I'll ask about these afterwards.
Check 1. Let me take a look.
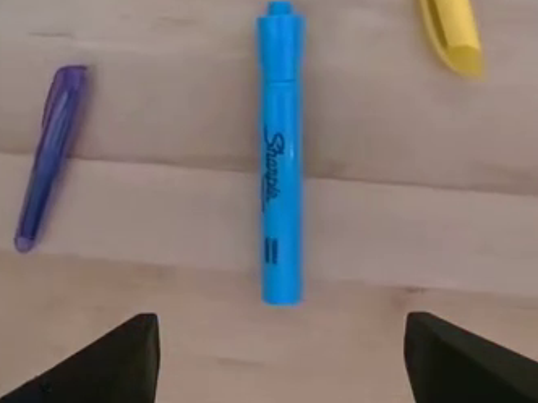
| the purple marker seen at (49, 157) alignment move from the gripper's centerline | 9.2 cm to the left / 1.6 cm up |
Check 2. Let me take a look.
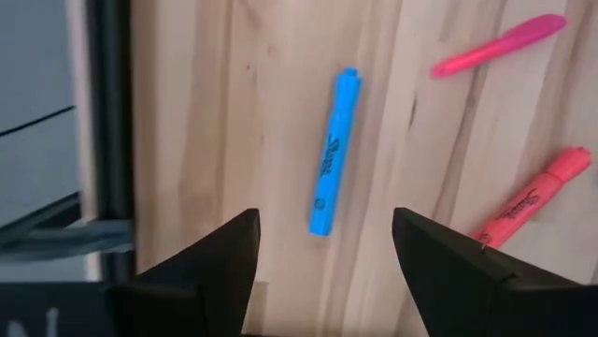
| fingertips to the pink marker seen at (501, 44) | 12.6 cm to the right / 6.7 cm up / 12.6 cm forward |
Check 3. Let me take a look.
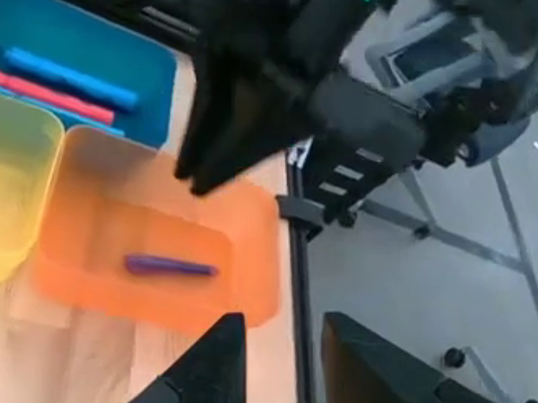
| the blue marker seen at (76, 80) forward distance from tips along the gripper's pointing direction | 40.3 cm |
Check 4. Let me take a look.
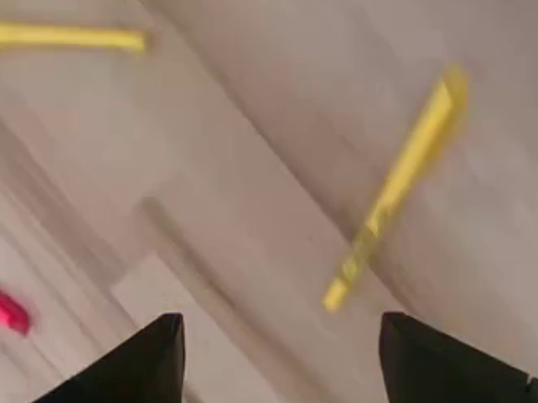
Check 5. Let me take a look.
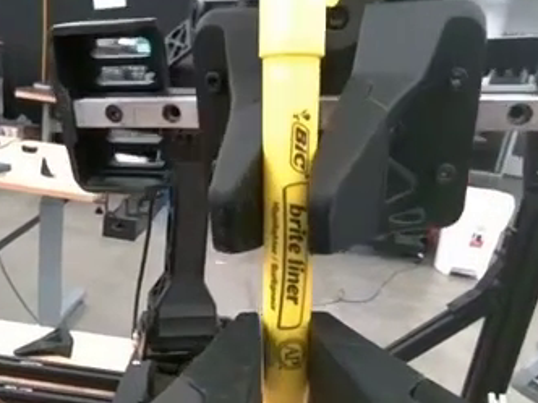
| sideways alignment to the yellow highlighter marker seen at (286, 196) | 0.2 cm to the left |
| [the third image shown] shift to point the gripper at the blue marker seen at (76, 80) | 15.9 cm to the left / 3.8 cm up |
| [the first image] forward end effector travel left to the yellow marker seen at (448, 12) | 11.5 cm |
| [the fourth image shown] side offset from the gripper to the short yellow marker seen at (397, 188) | 7.0 cm to the right |
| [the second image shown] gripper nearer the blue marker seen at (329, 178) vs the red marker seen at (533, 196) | the blue marker |
